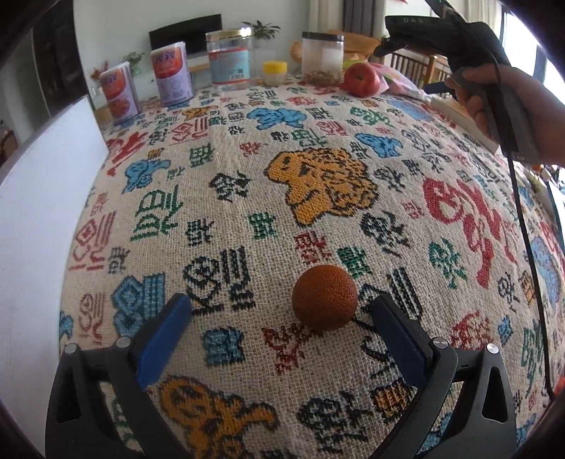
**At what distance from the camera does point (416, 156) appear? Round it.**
That's 20 cm.

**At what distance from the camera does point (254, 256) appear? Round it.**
That's 13 cm.

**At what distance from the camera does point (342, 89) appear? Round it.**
That's 35 cm.

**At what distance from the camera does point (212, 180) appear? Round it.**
That's 17 cm.

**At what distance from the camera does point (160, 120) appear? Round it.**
That's 28 cm.

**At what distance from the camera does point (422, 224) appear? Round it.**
That's 14 cm.

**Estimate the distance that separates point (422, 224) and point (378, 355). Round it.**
Around 11 cm, point to point.

